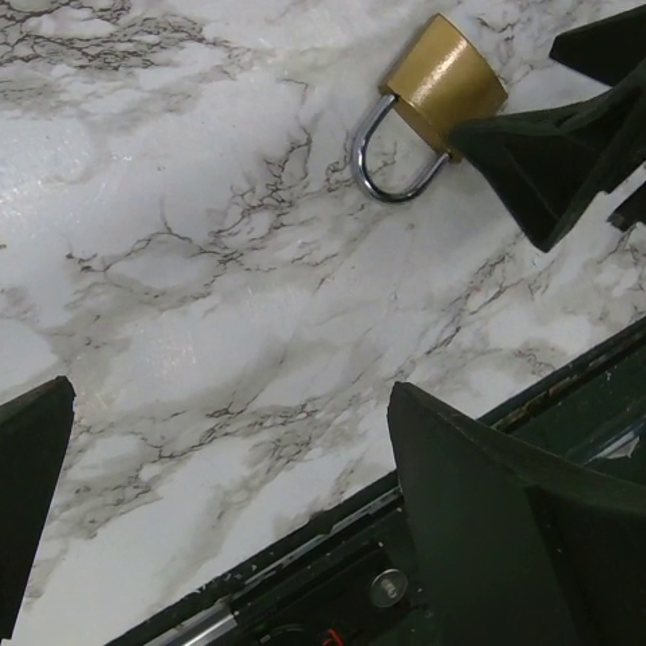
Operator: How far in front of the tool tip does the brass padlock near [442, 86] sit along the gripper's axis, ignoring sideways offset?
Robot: approx. 21.2 cm
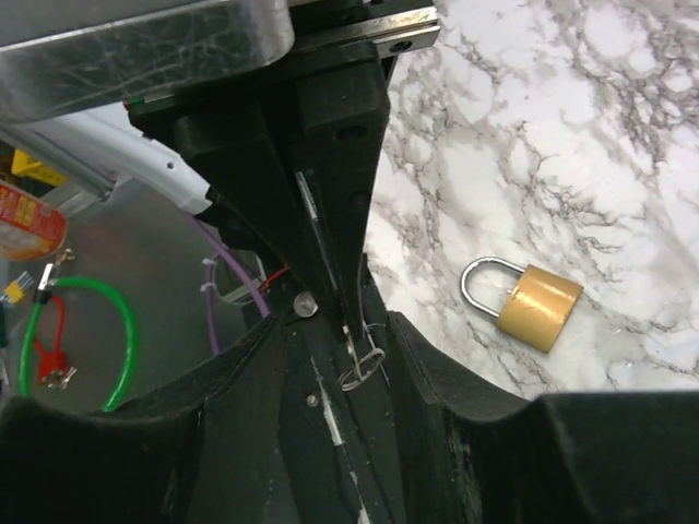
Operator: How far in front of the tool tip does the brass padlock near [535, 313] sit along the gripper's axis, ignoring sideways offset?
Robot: approx. 12.2 cm
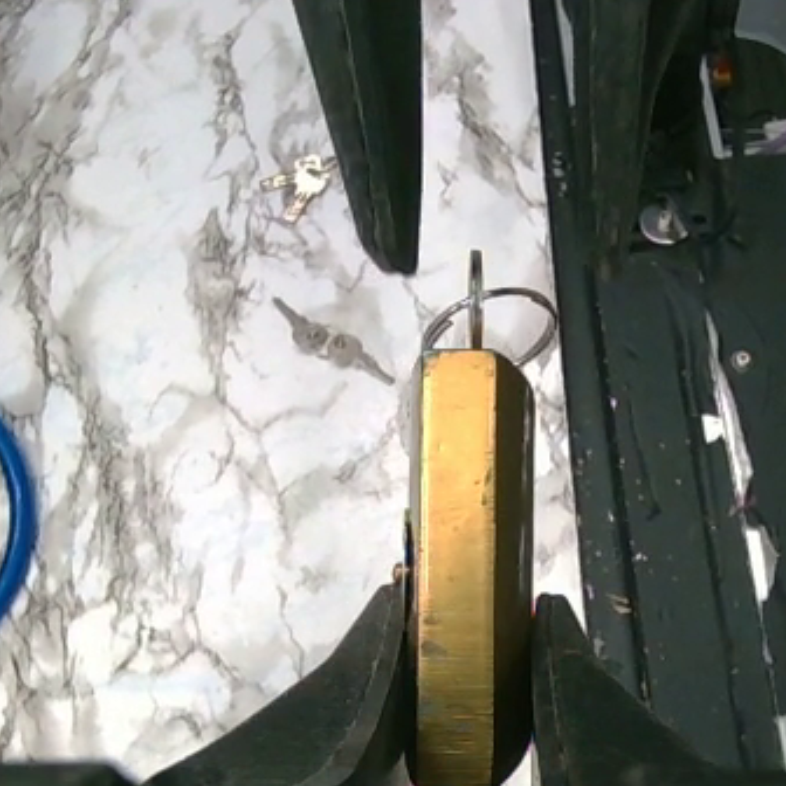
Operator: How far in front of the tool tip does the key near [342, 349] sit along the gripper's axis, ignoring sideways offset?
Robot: approx. 32.6 cm
